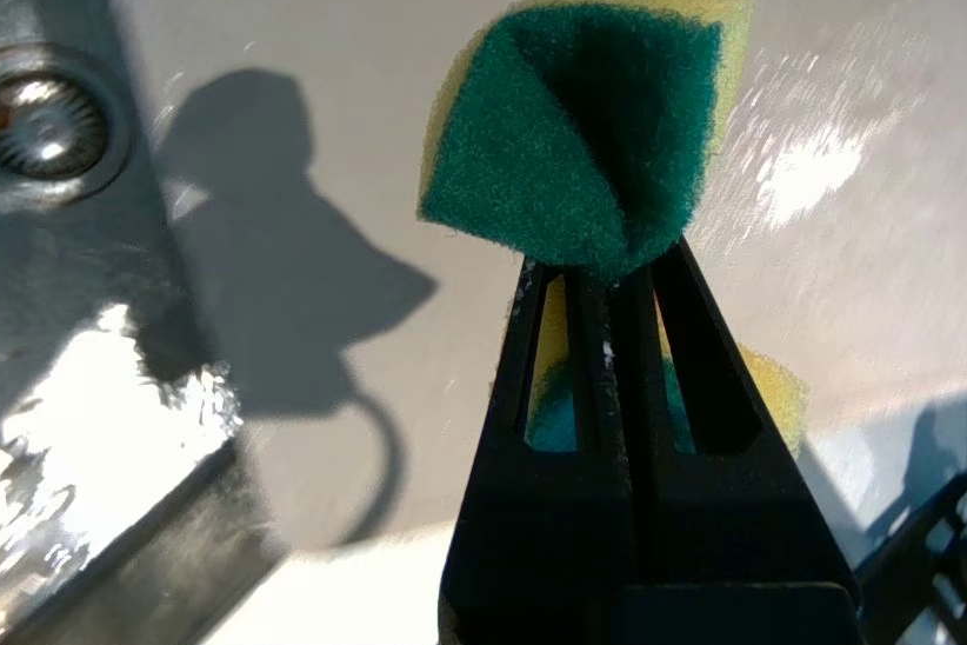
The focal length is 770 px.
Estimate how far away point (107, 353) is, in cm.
55.4
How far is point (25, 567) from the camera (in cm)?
50.5
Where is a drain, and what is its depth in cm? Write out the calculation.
Position in the image: (31, 111)
Opposite edges: (2, 49), (71, 199)
Apparent span = √((71 - 2)² + (199 - 49)²) = 165 px
True span ≈ 11.9 cm
Depth = focal length · true span / apparent span = 770 · 11.9 / 165 = 55.5 cm
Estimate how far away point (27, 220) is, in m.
0.549
